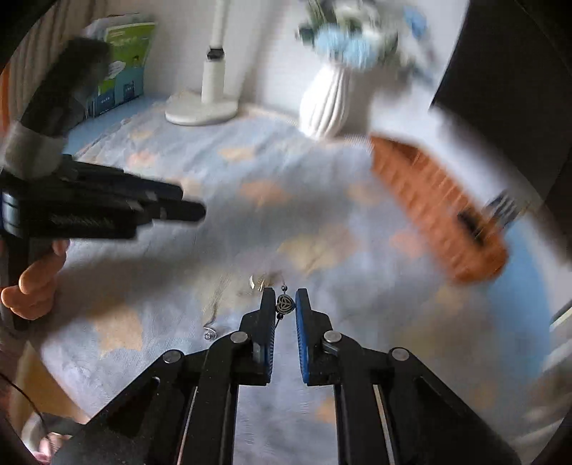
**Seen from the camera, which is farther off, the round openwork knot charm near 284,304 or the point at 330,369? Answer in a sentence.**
The round openwork knot charm near 284,304 sits farther back.

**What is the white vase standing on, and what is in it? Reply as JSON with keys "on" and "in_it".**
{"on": "table", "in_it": "flowers"}

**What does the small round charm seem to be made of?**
Dark, silvery metal

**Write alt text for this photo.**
A black gripper holds a small piece of jewelry above a cloth-covered table, with a vase of flowers and an orange-brown tray in the background.

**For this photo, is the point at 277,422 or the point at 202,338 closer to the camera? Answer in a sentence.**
It's the point at 277,422.

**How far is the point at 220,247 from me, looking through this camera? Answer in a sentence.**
The point at 220,247 sits about 200 mm away.

